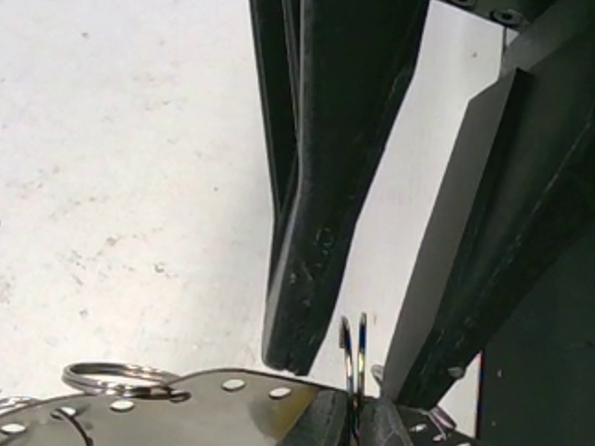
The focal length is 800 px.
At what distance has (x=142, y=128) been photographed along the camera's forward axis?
516 millimetres

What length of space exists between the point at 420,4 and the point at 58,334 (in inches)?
13.96

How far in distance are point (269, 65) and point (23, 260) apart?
33.4cm

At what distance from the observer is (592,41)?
0.381 ft

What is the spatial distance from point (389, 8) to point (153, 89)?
0.451 m

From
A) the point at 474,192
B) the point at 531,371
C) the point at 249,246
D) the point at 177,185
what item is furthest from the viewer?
the point at 177,185

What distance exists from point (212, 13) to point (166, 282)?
9.21 inches

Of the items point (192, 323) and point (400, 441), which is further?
point (192, 323)

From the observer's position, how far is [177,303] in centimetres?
42.9

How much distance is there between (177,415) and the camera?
161 mm

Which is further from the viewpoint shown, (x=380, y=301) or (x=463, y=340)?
(x=380, y=301)

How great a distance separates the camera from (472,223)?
0.439ft

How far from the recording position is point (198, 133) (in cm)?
51.1

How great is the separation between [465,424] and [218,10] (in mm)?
355

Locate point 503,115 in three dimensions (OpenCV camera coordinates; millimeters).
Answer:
(36, -19, 139)

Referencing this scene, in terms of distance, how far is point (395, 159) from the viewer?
19.37 inches

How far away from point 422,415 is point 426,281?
0.025 m

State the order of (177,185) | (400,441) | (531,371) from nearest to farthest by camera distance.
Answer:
(400,441) < (531,371) < (177,185)

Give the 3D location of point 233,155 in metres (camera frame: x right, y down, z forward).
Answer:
(-0.037, -0.039, 0.498)

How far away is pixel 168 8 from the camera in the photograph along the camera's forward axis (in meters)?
0.594

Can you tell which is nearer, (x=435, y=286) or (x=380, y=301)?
(x=435, y=286)

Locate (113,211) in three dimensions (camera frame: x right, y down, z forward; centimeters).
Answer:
(-10.3, -0.5, 47.3)

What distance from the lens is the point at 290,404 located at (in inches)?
6.18
